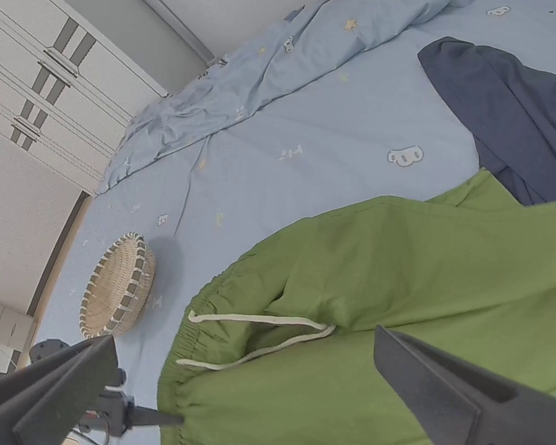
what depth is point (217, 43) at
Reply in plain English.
Approximately 1525 millimetres.

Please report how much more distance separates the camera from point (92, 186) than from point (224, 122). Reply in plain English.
Roughly 1347 millimetres farther from the camera.

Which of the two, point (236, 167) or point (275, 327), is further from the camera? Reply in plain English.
Point (236, 167).

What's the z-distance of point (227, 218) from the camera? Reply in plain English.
Maybe 565 millimetres.

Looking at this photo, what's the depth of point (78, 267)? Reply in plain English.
Looks like 941 millimetres.

